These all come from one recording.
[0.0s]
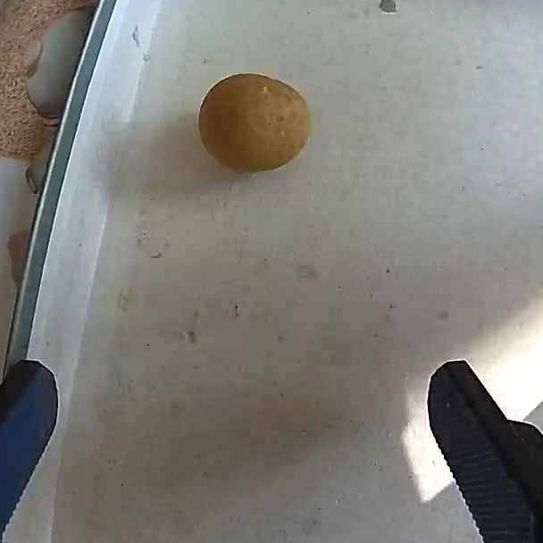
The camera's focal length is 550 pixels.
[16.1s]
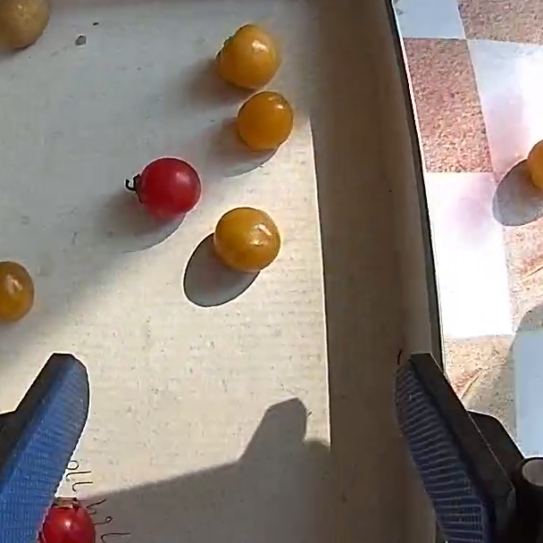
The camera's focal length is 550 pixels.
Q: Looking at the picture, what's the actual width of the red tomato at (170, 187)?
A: About 24 mm across.
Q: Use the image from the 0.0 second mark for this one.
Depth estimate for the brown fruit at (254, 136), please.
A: I'd say 129 mm.
